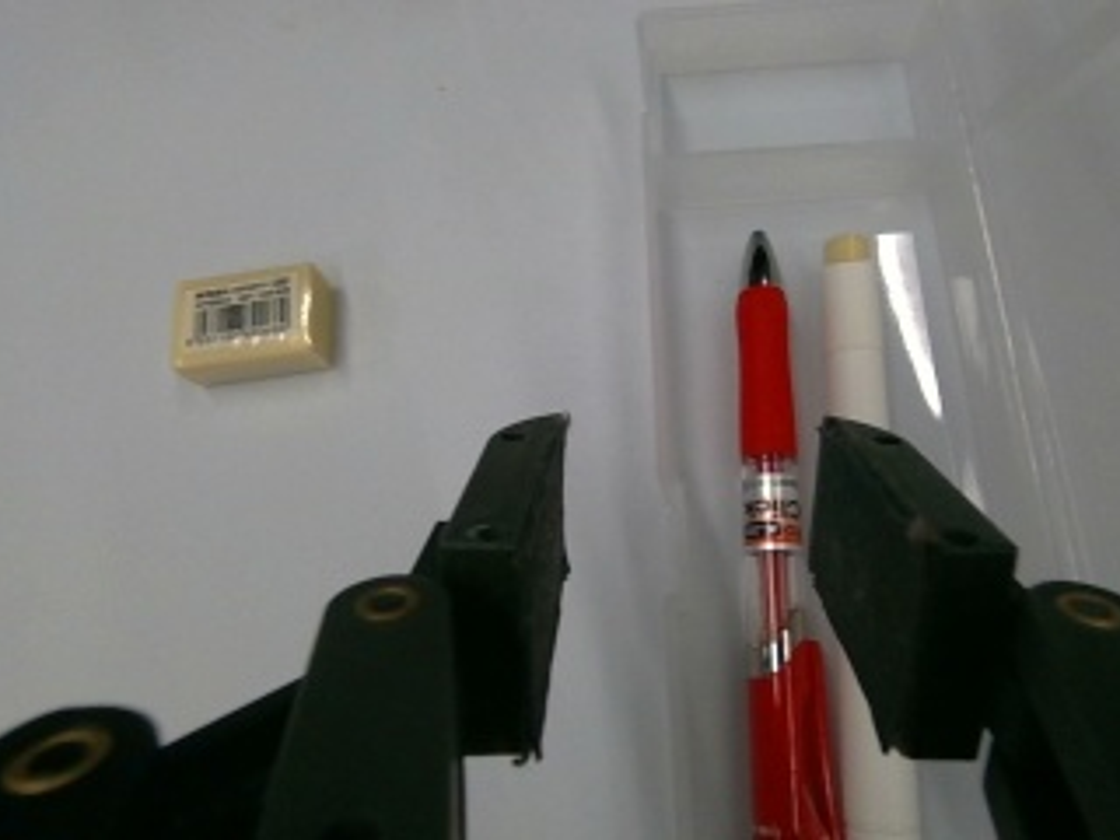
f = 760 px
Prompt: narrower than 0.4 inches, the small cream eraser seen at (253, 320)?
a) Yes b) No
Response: b

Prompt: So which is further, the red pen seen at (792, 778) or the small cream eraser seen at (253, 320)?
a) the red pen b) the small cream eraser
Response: b

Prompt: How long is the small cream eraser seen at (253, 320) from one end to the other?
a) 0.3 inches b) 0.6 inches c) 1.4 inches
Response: c

